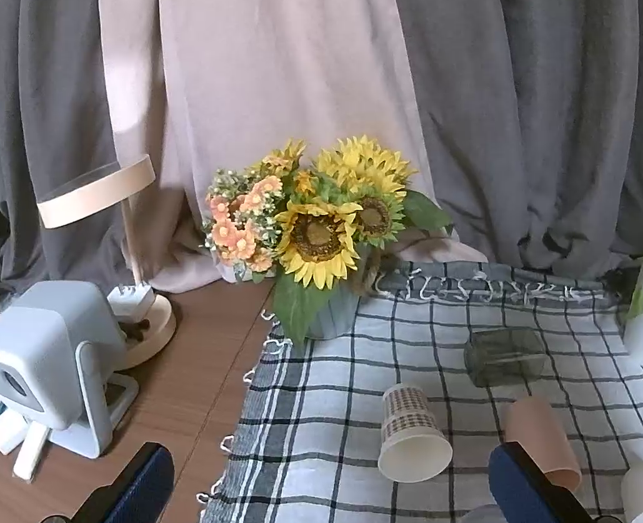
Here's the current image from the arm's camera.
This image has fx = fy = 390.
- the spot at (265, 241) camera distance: 15.4 inches.
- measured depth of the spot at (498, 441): 14.5 inches.
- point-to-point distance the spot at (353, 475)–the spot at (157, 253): 22.4 inches.
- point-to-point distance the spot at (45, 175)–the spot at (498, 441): 33.4 inches.
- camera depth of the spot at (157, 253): 28.3 inches.
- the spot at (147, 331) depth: 21.8 inches.
